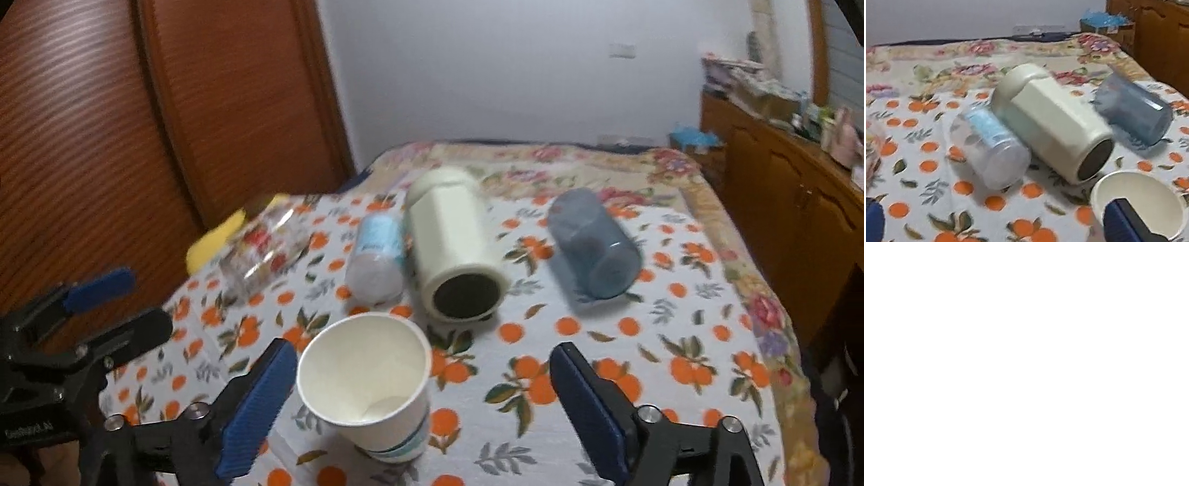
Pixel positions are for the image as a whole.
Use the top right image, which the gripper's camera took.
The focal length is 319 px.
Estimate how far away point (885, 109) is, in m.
0.457
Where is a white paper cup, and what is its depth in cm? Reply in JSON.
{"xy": [1157, 199], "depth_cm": 21.2}
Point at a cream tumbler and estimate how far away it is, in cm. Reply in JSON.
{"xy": [1055, 125], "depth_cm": 31.7}
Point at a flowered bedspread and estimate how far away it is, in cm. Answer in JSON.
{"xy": [977, 57], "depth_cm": 135.5}
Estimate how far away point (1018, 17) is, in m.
2.296
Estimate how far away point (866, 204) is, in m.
0.103
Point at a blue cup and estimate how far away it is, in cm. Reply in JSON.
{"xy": [1133, 109], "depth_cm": 38.5}
